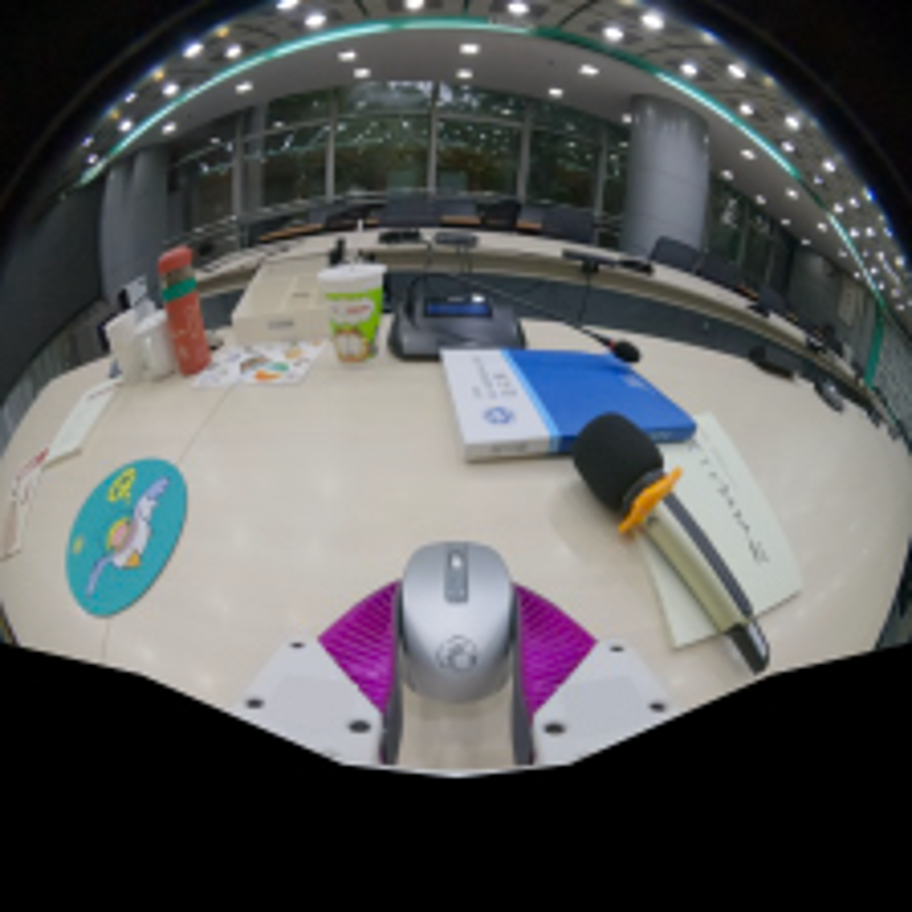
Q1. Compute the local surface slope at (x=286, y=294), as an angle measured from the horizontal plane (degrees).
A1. 31

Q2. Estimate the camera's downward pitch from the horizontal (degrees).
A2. 42

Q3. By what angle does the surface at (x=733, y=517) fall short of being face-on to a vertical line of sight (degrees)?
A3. 2

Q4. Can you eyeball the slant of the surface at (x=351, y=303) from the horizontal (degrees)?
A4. 89

